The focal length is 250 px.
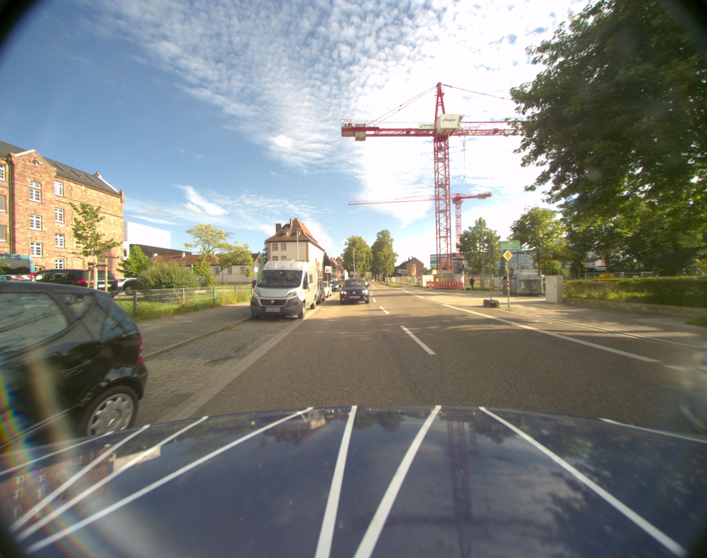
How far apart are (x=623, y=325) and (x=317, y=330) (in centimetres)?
990

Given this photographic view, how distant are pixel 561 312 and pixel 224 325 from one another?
13.9 m

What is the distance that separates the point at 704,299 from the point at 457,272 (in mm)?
26159

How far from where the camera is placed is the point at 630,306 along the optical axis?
32.4 ft

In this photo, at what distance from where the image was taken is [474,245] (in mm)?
33230

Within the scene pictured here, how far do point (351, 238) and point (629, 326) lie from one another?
187 feet

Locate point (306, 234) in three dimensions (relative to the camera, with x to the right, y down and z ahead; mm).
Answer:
(-12931, -12433, 65830)

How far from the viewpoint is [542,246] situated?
70.4ft

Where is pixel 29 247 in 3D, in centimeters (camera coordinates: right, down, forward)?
(-4368, -464, 3327)

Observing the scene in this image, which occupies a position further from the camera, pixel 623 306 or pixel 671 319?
pixel 623 306

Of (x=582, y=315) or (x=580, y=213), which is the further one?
(x=582, y=315)

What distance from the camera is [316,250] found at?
74506mm

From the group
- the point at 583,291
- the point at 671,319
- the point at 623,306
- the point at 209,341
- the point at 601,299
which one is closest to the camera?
the point at 209,341

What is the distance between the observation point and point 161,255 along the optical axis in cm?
7039

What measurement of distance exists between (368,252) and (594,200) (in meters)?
65.8

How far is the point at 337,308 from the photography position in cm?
1480

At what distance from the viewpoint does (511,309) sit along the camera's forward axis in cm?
1167

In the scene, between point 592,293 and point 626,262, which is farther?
point 626,262

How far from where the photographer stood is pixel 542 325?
8150 mm

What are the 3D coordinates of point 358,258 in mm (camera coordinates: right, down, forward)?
(905, -5603, 60406)

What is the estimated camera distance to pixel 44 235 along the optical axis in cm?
3484

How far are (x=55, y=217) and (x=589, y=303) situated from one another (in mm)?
60593

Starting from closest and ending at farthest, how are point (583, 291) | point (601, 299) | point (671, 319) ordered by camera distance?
point (671, 319)
point (601, 299)
point (583, 291)
